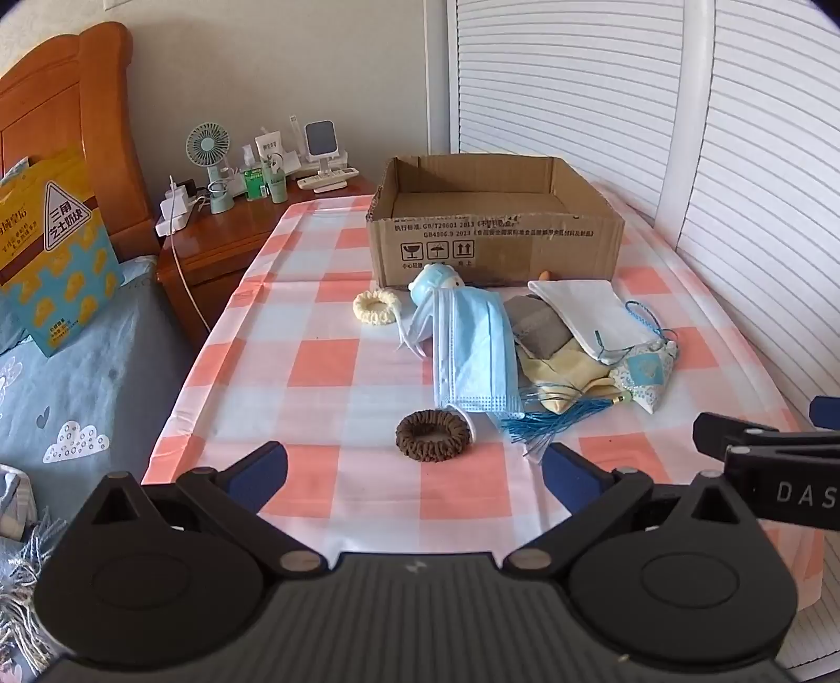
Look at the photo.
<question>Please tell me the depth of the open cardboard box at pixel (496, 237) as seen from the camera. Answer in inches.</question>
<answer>13.7 inches</answer>
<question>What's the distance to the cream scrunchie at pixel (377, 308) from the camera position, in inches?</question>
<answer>14.4 inches</answer>
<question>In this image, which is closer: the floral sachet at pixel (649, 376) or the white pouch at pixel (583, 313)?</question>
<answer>The floral sachet</answer>
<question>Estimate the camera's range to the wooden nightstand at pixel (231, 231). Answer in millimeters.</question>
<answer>672 millimeters</answer>
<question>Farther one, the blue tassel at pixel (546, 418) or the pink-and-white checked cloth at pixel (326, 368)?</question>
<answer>The pink-and-white checked cloth</answer>
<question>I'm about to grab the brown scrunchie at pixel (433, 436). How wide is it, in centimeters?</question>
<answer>4.9 centimeters</answer>
